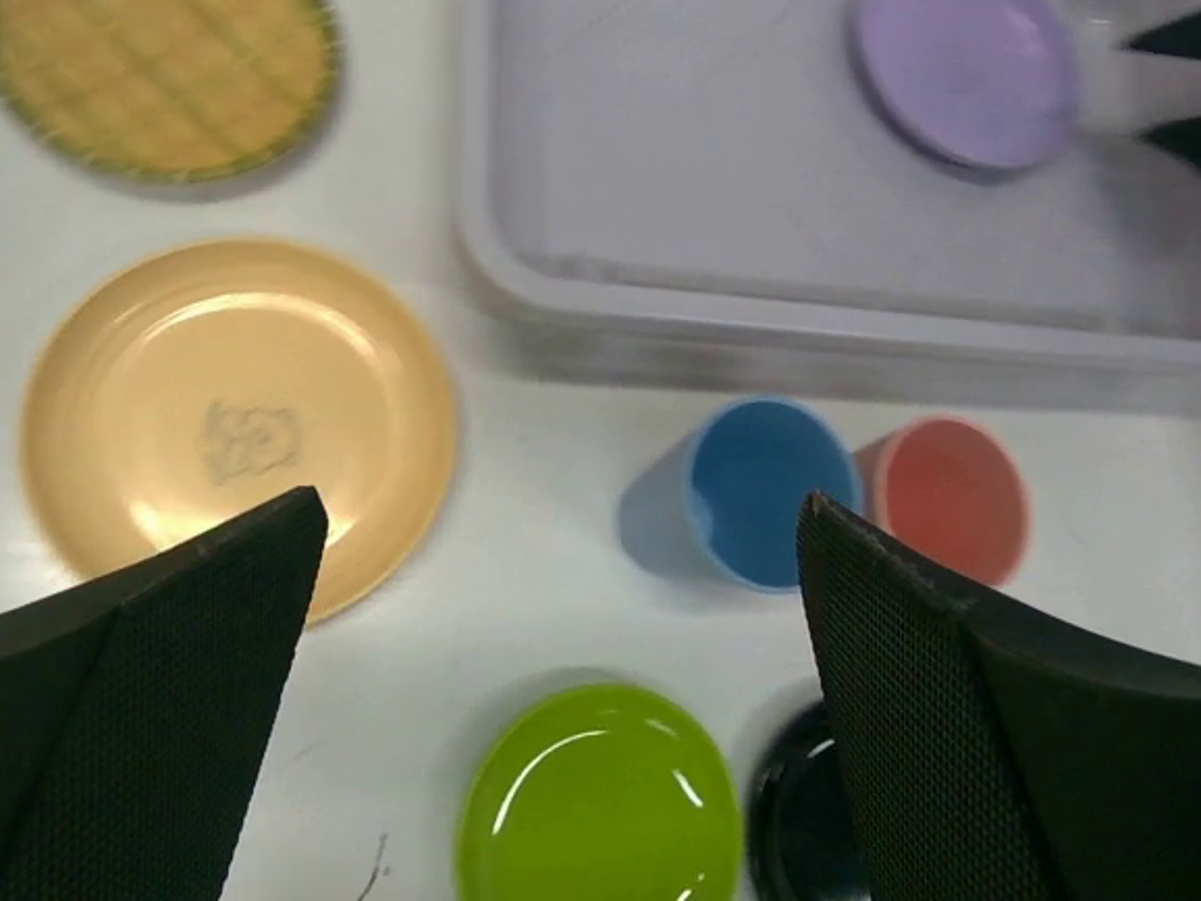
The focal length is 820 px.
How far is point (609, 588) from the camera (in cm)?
45.4
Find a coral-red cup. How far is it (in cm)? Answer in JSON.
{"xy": [946, 490], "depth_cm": 42.7}
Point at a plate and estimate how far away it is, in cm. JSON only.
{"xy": [235, 372], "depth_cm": 42.0}
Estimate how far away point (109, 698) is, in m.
0.083
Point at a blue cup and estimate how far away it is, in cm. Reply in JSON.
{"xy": [719, 501], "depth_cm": 46.2}
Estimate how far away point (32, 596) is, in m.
0.373
